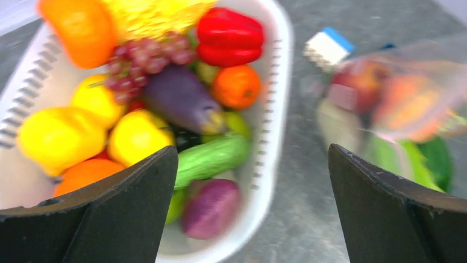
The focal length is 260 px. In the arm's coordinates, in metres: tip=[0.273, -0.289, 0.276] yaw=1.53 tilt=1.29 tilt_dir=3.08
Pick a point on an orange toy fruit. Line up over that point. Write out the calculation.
Orange toy fruit: pixel (73, 11)
Where the gripper would land: (245, 186)
Offset right in the image ≈ -0.176 m
Offset up in the image ≈ 0.162 m
Image right, in the arm's axes = (cos(yaw), sin(yaw)) = (cos(1.53), sin(1.53)) = (0.041, 0.999)
Image up, in the arm's axes = (-sin(yaw), cos(yaw)) = (-0.999, 0.041)
Move = offset right × image right + offset up × image up = -0.176 × (0.041, 0.999) + 0.162 × (-0.999, 0.041) = (-0.169, -0.169) m
New position = tip + move = (0.273, -0.289) + (-0.169, -0.169) = (0.104, -0.458) m
Length of the move = √((-0.169)² + (-0.169)²) = 0.239 m
Lined up already (within 0.02 m)? 0.239 ≥ 0.02, so no
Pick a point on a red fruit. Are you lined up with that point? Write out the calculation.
Red fruit: pixel (357, 83)
Where the gripper would land: (245, 186)
Offset right in the image ≈ 0.137 m
Offset up in the image ≈ 0.126 m
Image right, in the arm's axes = (cos(yaw), sin(yaw)) = (cos(1.53), sin(1.53)) = (0.041, 0.999)
Image up, in the arm's axes = (-sin(yaw), cos(yaw)) = (-0.999, 0.041)
Move = offset right × image right + offset up × image up = 0.137 × (0.041, 0.999) + 0.126 × (-0.999, 0.041) = (-0.120, 0.142) m
New position = tip + move = (0.273, -0.289) + (-0.120, 0.142) = (0.153, -0.147) m
Length of the move = √((-0.120)² + 0.142²) = 0.186 m
Lined up (within 0.02 m)? 0.186 ≥ 0.02, so no
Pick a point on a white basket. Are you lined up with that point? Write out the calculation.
White basket: pixel (46, 78)
Where the gripper would land: (245, 186)
Offset right in the image ≈ -0.230 m
Offset up in the image ≈ 0.121 m
Image right, in the arm's axes = (cos(yaw), sin(yaw)) = (cos(1.53), sin(1.53)) = (0.041, 0.999)
Image up, in the arm's axes = (-sin(yaw), cos(yaw)) = (-0.999, 0.041)
Move = offset right × image right + offset up × image up = -0.230 × (0.041, 0.999) + 0.121 × (-0.999, 0.041) = (-0.130, -0.225) m
New position = tip + move = (0.273, -0.289) + (-0.130, -0.225) = (0.143, -0.514) m
Length of the move = √((-0.130)² + (-0.225)²) = 0.260 m
Lined up (within 0.02 m)? 0.260 ≥ 0.02, so no
